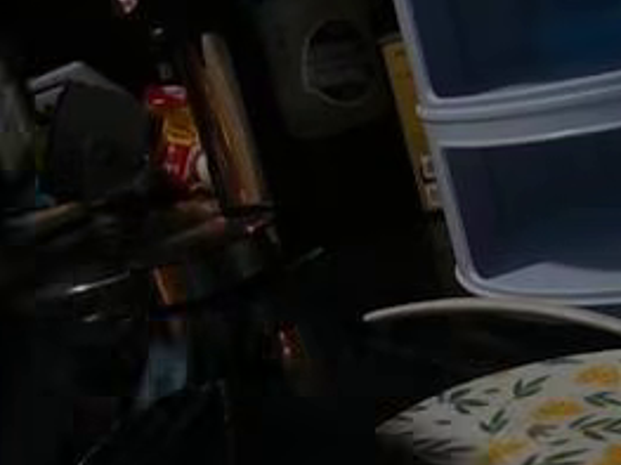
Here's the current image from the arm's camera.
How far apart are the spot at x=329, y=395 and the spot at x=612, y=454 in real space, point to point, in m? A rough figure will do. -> approx. 0.17 metres
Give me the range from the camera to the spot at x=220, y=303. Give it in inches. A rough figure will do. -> approx. 28 inches
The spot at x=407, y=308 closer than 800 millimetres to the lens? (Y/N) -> Y
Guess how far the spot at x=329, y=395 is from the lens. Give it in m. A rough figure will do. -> approx. 0.47 metres
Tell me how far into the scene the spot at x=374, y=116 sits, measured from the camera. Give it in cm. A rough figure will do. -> approx. 76 centimetres
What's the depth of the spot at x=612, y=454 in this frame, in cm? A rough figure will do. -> approx. 33 centimetres
